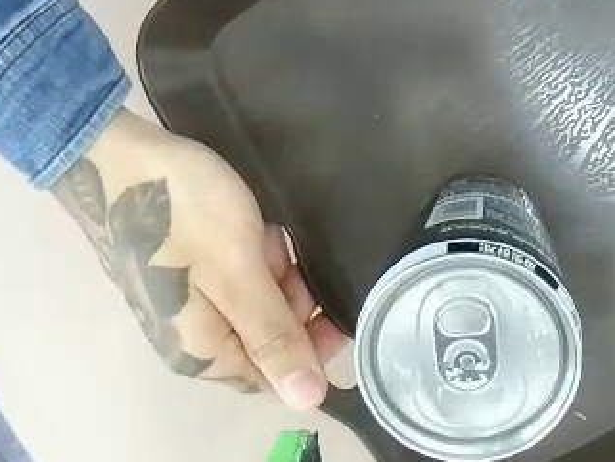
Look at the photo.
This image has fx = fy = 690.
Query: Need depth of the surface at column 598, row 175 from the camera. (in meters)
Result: 0.288 m
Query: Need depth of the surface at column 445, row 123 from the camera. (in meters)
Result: 0.299 m
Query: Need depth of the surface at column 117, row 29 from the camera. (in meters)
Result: 0.502 m
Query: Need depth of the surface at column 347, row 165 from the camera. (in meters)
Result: 0.315 m
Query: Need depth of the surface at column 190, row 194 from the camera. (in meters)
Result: 0.260 m
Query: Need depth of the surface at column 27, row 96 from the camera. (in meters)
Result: 0.245 m
